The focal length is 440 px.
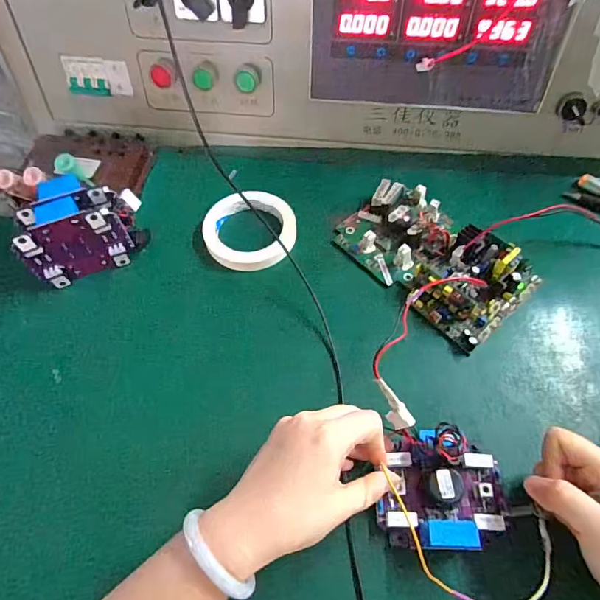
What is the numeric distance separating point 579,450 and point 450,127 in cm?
37.2

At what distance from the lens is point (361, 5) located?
44.7cm

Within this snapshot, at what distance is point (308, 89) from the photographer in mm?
507

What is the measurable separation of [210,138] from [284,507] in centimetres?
45.3

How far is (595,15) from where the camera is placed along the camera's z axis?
42.2cm

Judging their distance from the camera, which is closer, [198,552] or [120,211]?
[198,552]

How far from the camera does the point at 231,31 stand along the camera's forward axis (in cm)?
47.5

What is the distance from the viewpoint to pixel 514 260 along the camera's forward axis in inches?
17.05

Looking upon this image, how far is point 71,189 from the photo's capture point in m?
0.450

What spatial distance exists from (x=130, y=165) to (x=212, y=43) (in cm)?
17.2

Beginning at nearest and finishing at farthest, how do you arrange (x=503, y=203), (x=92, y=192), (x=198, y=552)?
(x=198, y=552) → (x=92, y=192) → (x=503, y=203)

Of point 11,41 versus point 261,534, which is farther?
point 11,41

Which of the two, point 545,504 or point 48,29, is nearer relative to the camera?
point 545,504

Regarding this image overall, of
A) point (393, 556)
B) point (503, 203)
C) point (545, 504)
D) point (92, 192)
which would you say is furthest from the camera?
point (503, 203)

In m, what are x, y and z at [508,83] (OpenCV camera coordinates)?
(0.226, -0.234, 0.475)

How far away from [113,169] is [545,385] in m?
0.530

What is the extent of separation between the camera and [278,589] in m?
0.337

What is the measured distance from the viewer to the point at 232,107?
53.3 centimetres

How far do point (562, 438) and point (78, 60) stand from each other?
0.632 metres

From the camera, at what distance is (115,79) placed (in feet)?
1.758

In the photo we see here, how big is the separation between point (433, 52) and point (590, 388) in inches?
14.67

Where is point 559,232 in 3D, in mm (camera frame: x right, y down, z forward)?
(292, -76, 494)

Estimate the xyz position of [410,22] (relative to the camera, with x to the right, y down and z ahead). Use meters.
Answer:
(0.115, -0.287, 0.453)
